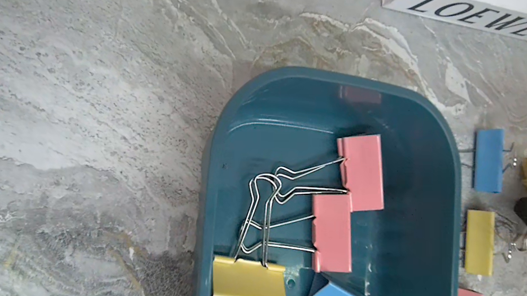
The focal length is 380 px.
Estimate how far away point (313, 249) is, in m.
0.26
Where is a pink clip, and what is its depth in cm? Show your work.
Position in the image: (360, 148)
Edge pixels: (358, 136), (364, 210)
Size in the image = sqrt((364 - 358)^2 + (210 - 136)^2) = 74 px
True size: about 4.9 cm
Depth = focal length * true size / size in the image = 380 * 4.9 / 74 = 25.2 cm
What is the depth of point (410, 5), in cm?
28.6
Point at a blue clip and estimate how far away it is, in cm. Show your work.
Position in the image: (492, 136)
Edge pixels: (487, 192), (490, 129)
Size in the image = sqrt((490 - 487)^2 + (192 - 129)^2) = 63 px
True size: about 5.0 cm
Depth = focal length * true size / size in the image = 380 * 5.0 / 63 = 30.2 cm
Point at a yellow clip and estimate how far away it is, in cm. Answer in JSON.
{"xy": [247, 282], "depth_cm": 24.0}
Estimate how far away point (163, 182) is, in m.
0.23
